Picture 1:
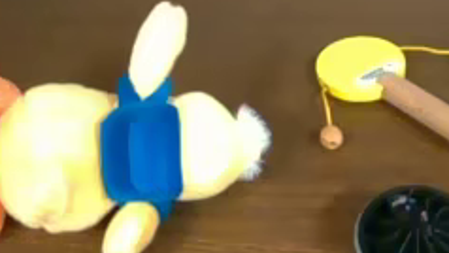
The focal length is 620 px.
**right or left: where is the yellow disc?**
Right.

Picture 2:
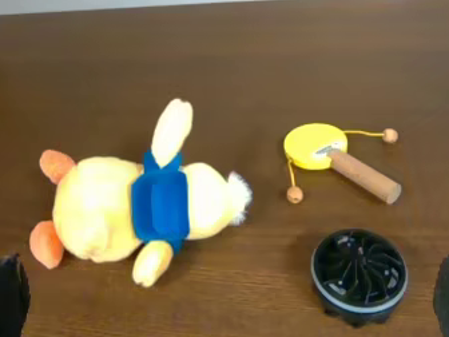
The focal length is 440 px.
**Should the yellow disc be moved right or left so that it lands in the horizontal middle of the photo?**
Left.

